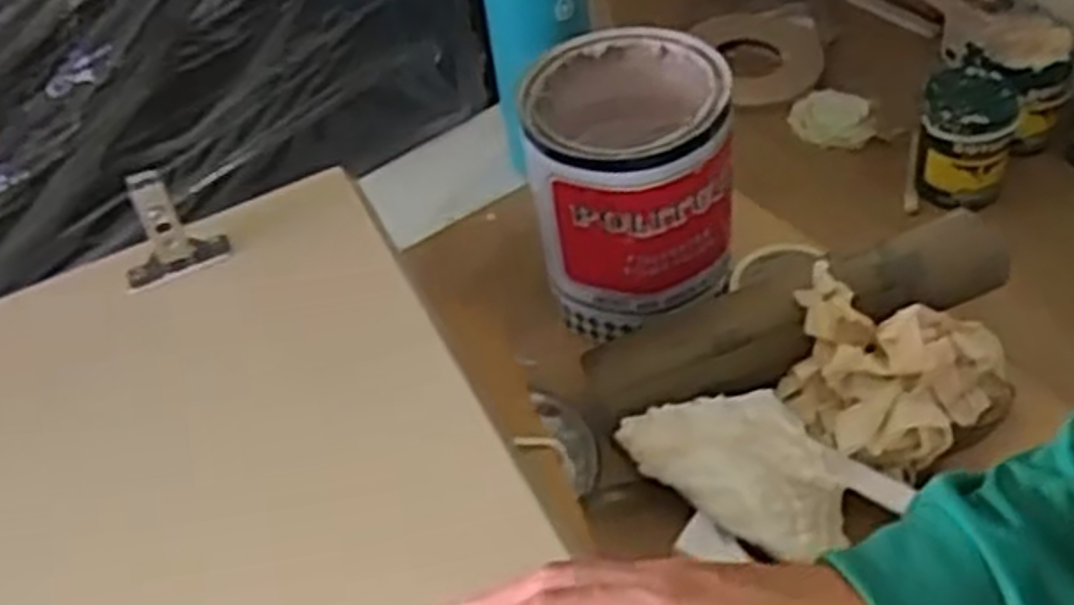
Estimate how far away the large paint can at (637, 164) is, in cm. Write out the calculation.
Edges: (611, 27), (611, 339)
Real size ~ 24.5 cm
Size in the image = 339 - 27 = 312 px
Focal length ~ 1160 px
Depth = focal length * real size / size in the image = 1160 * 24.5 / 312 = 91.1 cm
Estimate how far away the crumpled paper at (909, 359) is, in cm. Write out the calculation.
Edges: (804, 319), (1011, 401)
Real size ~ 15.5 cm
Size in the image = sqrt((1011 - 804)**2 + (401 - 319)**2) = 223 px
Depth = focal length * real size / size in the image = 1160 * 15.5 / 223 = 80.6 cm
